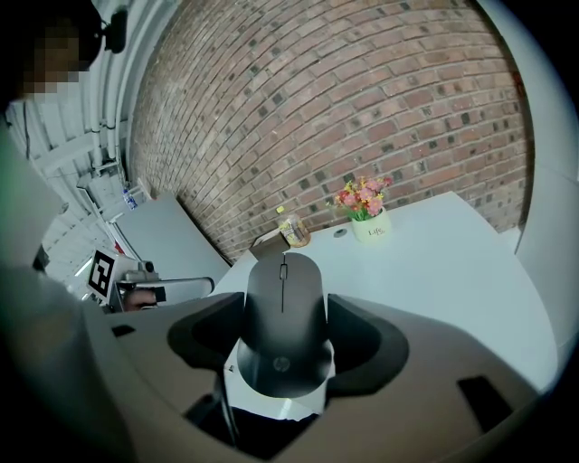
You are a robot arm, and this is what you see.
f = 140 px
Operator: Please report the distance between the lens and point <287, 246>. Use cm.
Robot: 66 cm
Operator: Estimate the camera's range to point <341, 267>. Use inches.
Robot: 16 in
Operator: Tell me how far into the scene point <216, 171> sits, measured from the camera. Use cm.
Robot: 72 cm
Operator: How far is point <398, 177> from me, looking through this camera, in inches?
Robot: 17 in
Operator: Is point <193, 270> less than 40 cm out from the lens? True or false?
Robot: False
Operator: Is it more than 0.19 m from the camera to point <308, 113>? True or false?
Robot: True
